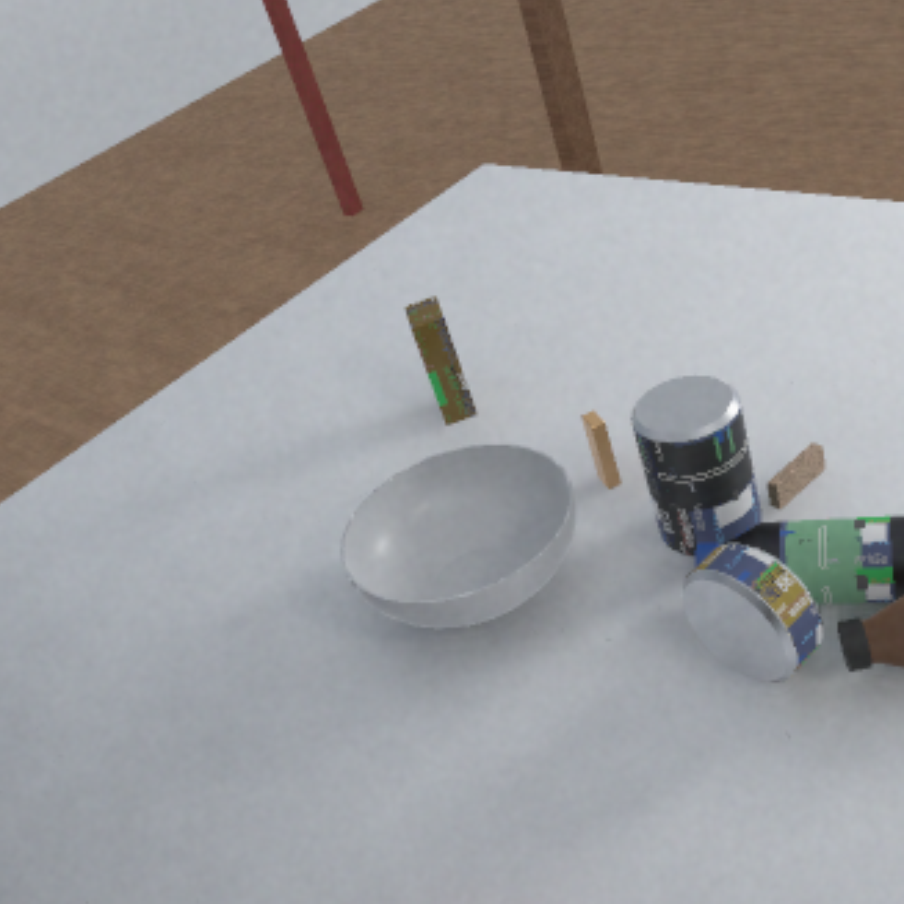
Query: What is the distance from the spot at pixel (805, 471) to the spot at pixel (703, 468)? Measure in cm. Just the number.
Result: 11.4
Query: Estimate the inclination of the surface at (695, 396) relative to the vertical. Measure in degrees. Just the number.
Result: 90
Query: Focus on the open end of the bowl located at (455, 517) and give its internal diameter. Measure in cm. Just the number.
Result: 16.7
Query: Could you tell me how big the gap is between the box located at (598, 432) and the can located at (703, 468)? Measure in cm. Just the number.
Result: 5.6
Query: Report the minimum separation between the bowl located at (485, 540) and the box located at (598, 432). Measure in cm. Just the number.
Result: 4.2
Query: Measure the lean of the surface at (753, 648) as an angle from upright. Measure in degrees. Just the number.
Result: 0
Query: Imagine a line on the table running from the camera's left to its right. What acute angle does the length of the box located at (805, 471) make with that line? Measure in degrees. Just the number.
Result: 39
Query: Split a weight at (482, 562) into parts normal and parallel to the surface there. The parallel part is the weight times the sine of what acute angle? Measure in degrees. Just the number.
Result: 1
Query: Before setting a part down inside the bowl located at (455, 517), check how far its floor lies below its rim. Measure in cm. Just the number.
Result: 6.1
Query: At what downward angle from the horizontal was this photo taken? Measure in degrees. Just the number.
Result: 33
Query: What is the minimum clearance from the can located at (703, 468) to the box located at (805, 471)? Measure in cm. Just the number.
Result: 0.8
